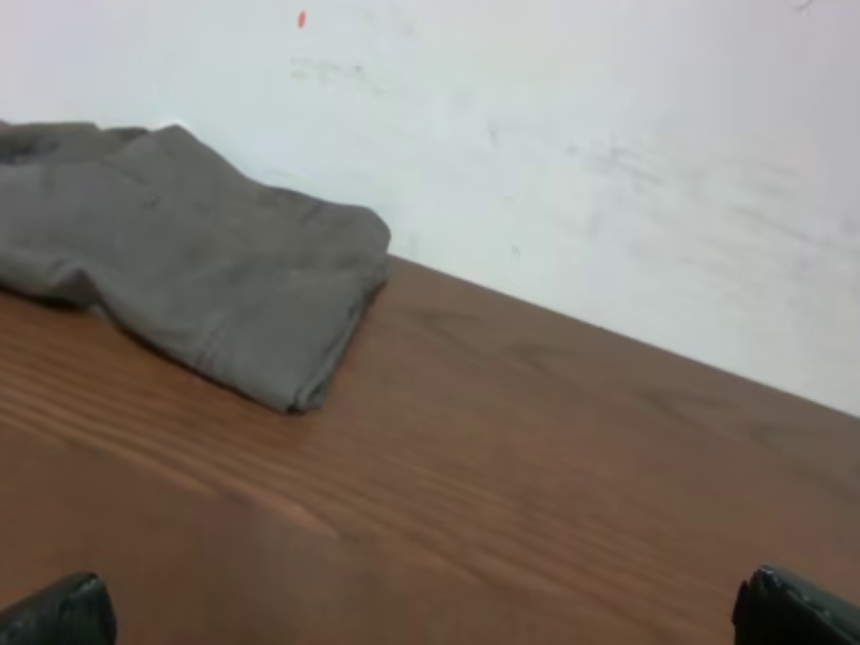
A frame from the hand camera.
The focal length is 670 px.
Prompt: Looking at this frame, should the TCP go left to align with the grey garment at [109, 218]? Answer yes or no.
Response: yes

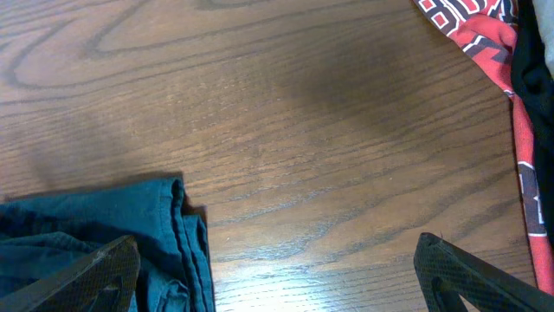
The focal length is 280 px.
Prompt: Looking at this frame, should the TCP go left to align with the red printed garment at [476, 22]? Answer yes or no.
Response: no

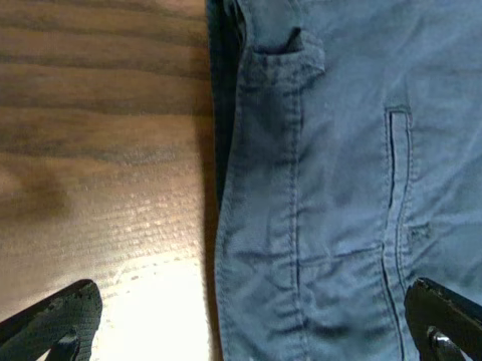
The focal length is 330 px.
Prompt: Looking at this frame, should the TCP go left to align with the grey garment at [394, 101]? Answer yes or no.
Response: no

